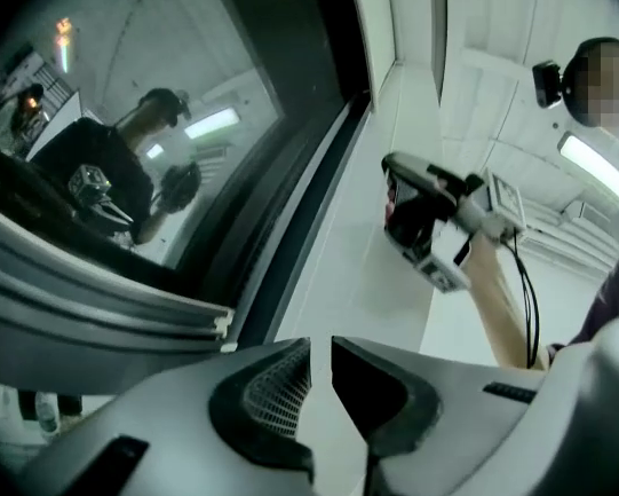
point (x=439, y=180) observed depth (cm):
15.6
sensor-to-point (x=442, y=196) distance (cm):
15.5
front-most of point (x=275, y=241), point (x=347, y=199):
point (x=275, y=241)
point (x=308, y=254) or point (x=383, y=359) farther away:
point (x=308, y=254)
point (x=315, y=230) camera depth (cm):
33.2
